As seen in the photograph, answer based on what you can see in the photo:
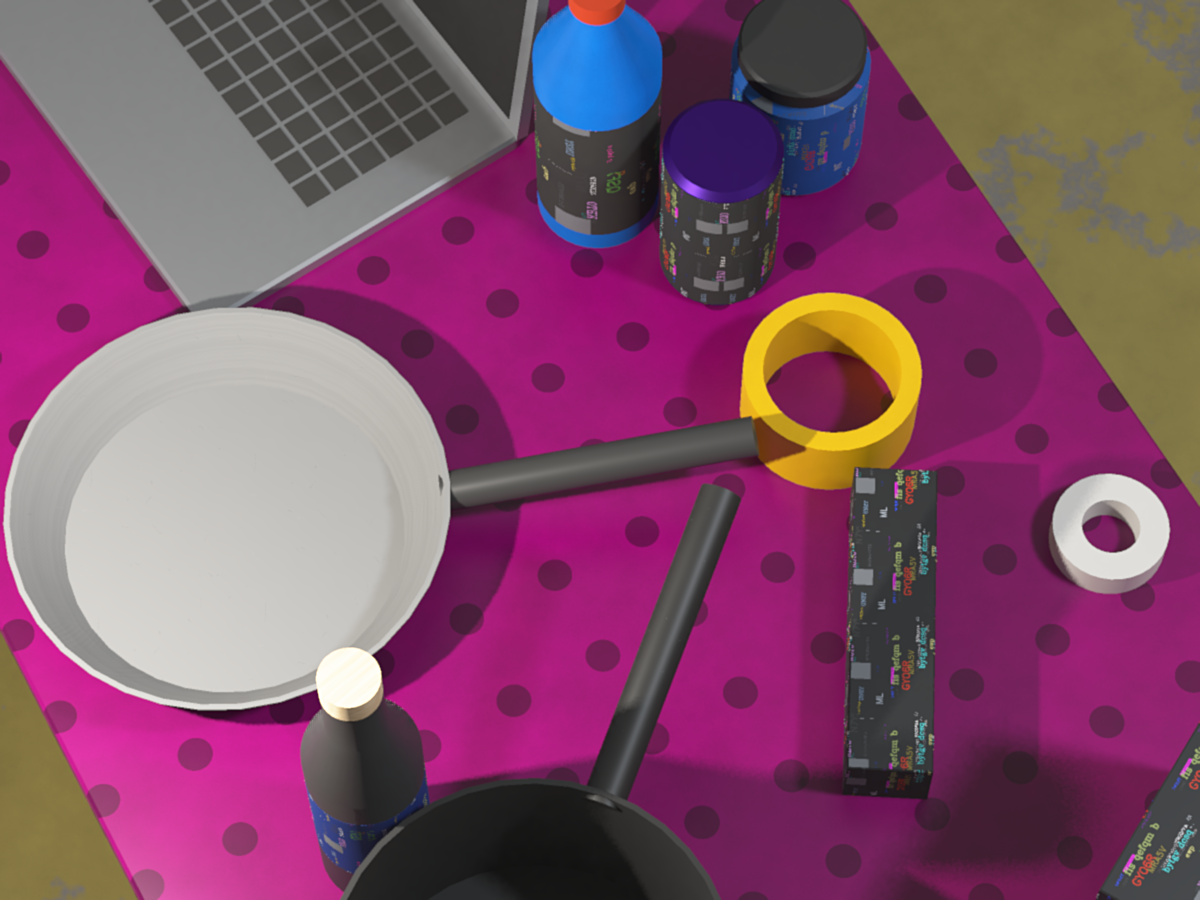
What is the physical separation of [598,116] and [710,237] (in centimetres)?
9.5

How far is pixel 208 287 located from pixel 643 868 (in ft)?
1.429

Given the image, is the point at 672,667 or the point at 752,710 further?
the point at 752,710

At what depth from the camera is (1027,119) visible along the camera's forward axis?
297.0 cm

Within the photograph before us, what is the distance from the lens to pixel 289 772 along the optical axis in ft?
6.052

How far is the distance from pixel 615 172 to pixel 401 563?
0.806 feet

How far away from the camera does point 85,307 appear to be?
197.1 cm

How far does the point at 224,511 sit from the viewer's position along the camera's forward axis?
1909 mm

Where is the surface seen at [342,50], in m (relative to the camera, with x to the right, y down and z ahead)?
(-0.151, -0.234, 2.034)

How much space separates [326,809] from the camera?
1706 millimetres

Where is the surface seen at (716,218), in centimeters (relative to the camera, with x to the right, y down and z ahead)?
(6.3, -12.5, 187.9)

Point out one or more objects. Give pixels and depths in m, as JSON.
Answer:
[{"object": "pan", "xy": [257, 503], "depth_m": 1.911}, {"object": "can", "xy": [720, 201], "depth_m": 1.864}]

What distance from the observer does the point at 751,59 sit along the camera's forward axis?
6.290 ft

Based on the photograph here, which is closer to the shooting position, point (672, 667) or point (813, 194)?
point (672, 667)

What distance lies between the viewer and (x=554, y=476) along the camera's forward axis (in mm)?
1863

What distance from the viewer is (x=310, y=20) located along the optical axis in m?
2.042

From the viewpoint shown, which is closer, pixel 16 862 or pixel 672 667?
pixel 672 667

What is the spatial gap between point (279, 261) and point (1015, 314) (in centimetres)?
41.8
